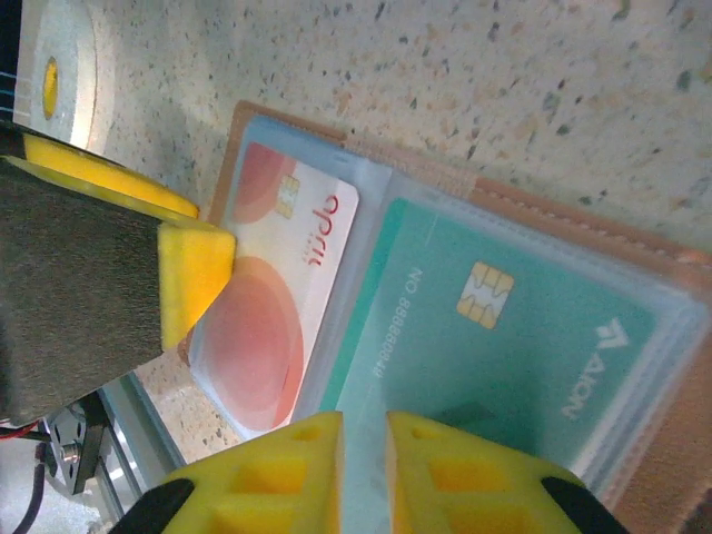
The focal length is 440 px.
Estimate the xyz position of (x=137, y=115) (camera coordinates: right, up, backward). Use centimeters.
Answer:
(-11.3, 8.0, -22.1)

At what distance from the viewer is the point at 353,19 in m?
0.119

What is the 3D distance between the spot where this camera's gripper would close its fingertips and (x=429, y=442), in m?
0.022

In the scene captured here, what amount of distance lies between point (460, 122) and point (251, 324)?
86 mm

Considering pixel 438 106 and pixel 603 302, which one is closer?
pixel 603 302

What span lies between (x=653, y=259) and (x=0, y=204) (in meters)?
0.122

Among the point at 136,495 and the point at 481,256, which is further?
the point at 136,495

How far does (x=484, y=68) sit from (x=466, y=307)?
52 mm

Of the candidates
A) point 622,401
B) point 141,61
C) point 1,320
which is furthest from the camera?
point 141,61

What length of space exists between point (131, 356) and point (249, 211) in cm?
5.6

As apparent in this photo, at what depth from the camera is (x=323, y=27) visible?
0.416ft

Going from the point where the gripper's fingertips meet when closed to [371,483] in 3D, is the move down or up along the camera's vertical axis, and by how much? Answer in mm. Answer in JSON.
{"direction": "down", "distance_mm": 17}

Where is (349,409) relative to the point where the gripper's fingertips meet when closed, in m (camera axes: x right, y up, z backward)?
(-0.003, -0.001, -0.018)

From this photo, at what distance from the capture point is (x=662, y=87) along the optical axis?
0.072 m

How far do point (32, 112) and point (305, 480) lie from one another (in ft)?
1.272

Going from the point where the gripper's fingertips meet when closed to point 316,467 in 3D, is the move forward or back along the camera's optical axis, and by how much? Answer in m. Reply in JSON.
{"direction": "back", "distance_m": 0.026}

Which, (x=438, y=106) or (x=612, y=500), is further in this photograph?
(x=438, y=106)

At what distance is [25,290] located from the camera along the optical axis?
0.305 feet

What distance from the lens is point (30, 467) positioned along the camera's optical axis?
0.385m

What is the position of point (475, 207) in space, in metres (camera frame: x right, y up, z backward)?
(0.025, 0.014, -0.094)

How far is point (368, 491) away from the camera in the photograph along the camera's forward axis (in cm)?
10.6

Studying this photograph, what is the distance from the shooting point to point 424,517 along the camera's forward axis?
0.054 m

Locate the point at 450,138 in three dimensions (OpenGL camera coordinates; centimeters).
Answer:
(2.1, 3.0, -9.9)

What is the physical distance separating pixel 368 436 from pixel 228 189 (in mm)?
100

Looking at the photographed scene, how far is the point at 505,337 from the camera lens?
85 mm

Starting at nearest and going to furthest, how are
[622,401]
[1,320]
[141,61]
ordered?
[622,401]
[1,320]
[141,61]

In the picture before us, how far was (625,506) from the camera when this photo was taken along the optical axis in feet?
0.240
